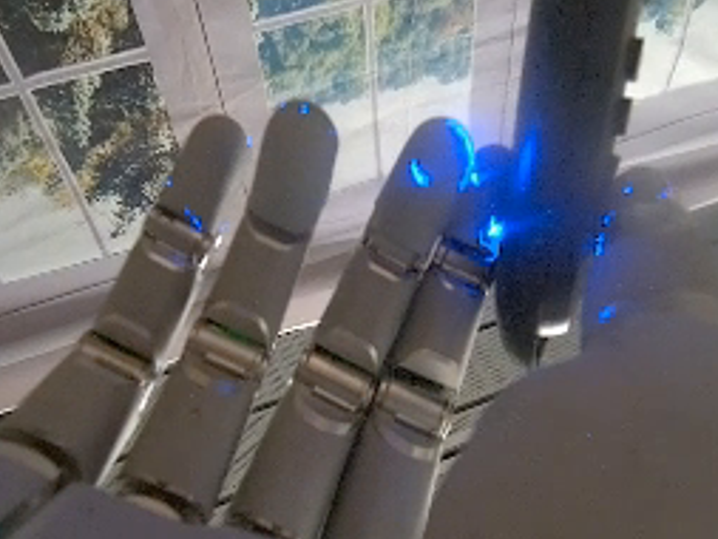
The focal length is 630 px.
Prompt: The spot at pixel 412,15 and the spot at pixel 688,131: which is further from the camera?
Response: the spot at pixel 688,131

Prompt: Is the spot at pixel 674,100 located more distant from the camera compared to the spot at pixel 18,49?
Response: yes

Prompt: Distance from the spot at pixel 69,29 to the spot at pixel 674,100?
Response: 28.9 inches

